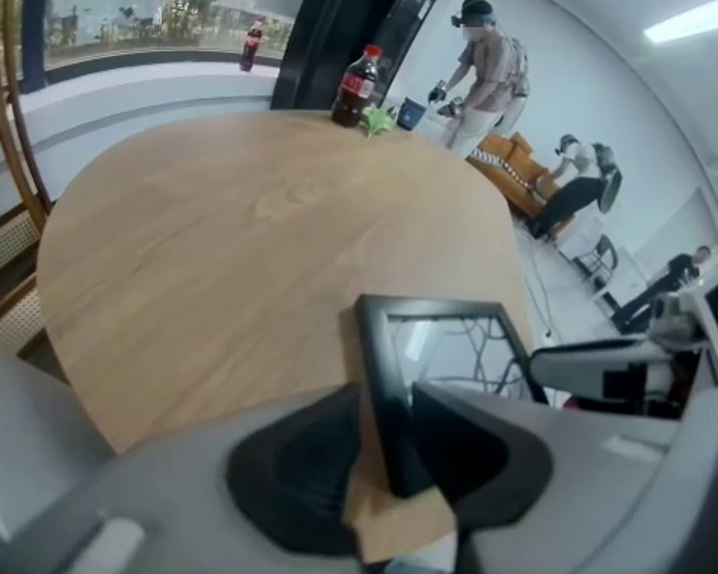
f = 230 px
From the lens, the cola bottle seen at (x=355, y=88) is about 31.5 cm away.
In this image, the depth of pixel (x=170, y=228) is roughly 12.6 cm.
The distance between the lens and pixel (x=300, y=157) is 24.1 cm.
